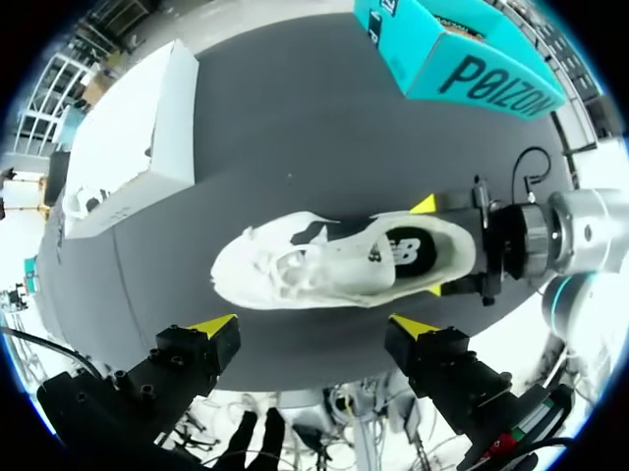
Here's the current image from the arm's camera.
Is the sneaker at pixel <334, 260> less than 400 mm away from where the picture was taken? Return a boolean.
True
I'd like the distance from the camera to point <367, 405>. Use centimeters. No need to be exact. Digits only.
81
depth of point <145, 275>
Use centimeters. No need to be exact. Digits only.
28
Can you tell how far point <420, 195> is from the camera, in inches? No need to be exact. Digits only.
10
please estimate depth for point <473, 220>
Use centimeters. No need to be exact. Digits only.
25
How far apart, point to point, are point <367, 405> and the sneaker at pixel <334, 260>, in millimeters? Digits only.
1078
